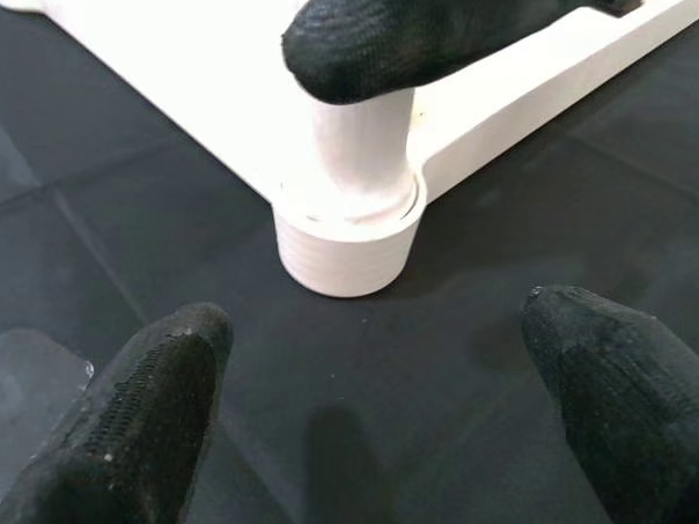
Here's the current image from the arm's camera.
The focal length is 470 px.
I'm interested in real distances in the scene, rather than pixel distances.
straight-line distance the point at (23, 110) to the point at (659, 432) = 31 cm
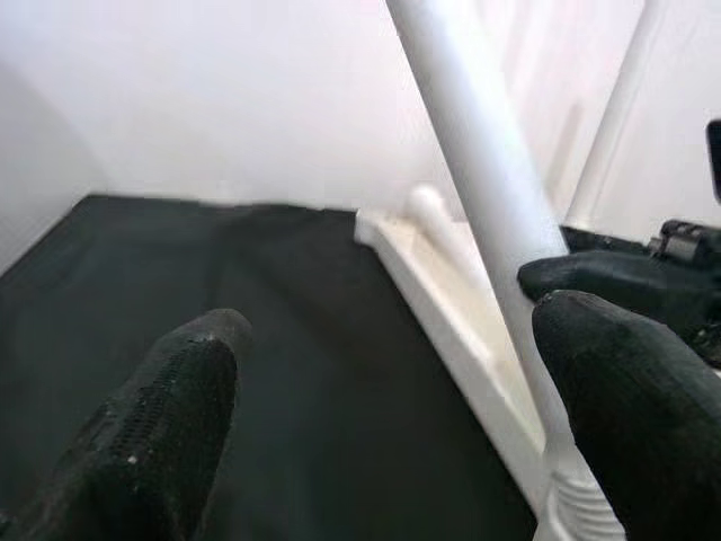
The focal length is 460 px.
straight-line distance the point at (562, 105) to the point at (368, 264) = 46 cm
